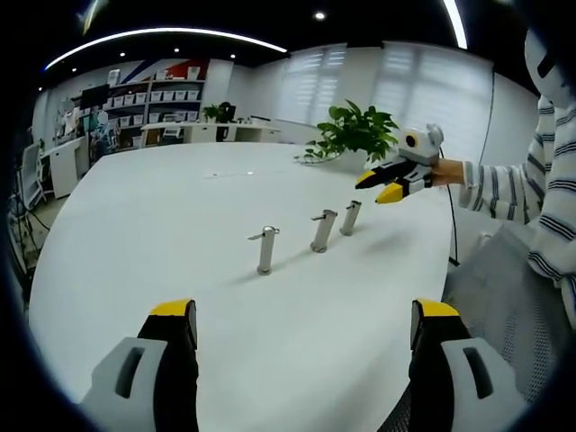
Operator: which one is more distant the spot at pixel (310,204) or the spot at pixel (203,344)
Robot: It would be the spot at pixel (310,204).
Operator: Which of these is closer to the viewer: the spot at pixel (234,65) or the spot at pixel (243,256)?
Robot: The spot at pixel (243,256), it seems.
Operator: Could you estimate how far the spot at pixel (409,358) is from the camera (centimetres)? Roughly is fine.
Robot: Depth: 14 cm.
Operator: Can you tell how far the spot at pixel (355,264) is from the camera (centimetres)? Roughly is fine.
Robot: Approximately 28 cm.
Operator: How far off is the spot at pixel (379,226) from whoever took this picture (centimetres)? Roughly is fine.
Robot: Looks like 42 cm.
